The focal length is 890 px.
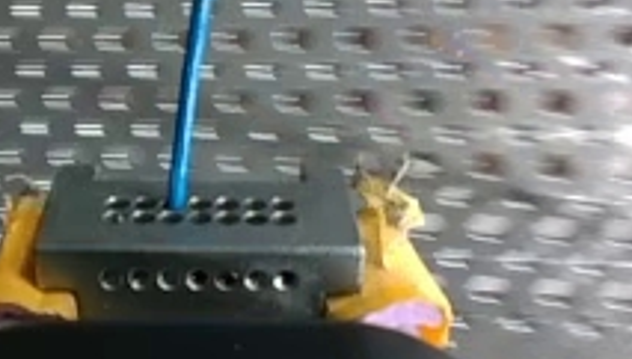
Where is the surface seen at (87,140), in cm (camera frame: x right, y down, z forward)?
(-7.8, -1.3, 29.8)

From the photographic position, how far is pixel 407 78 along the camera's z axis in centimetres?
28.9

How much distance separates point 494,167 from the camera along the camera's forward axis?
292 millimetres

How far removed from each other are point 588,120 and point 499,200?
1.41 inches

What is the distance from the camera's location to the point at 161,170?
0.981 feet

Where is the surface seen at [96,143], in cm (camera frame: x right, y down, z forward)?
(-7.5, -1.2, 29.8)

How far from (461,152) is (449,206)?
18 mm

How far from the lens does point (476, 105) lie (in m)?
0.29

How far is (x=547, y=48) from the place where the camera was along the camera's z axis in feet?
0.94

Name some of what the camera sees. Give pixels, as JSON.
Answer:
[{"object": "blue cable", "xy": [206, 1]}, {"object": "grey connector", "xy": [197, 253]}]

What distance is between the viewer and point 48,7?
292 millimetres

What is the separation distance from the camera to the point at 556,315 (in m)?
0.30

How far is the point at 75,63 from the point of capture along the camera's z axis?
0.29m

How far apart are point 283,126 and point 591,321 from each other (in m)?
0.12

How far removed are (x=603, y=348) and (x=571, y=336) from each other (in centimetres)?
1.0
